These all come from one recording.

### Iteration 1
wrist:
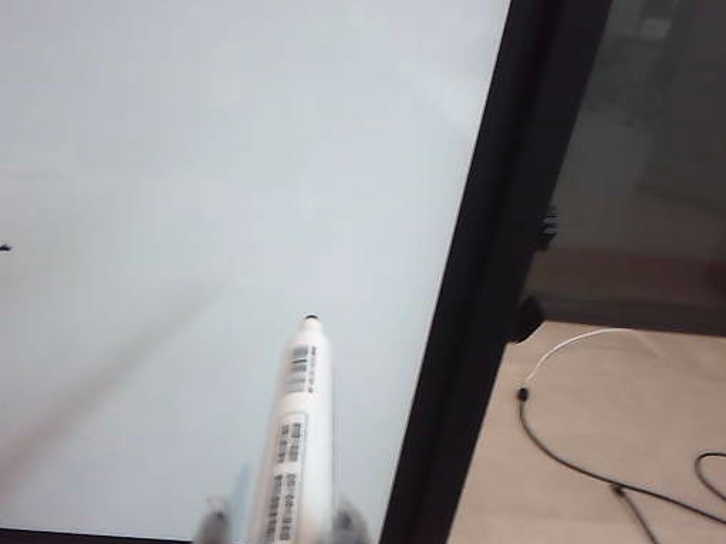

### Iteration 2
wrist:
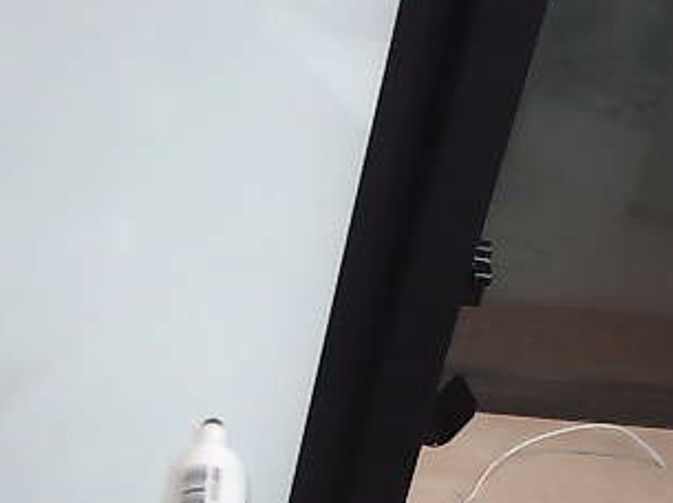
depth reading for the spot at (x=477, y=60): 0.3 m.
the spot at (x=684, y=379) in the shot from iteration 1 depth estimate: 2.1 m.
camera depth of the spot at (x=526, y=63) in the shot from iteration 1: 0.3 m.
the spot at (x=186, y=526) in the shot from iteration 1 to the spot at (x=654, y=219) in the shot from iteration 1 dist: 2.0 m.
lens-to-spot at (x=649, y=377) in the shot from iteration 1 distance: 2.0 m.
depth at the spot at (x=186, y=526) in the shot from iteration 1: 0.4 m.
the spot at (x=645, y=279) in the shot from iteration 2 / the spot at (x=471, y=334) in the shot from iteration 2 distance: 0.4 m.
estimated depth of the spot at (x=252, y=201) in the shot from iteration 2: 0.3 m.
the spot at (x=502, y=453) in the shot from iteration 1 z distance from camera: 1.6 m.
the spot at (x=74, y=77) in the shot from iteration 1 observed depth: 0.3 m.
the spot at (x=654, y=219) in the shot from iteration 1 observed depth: 2.1 m.
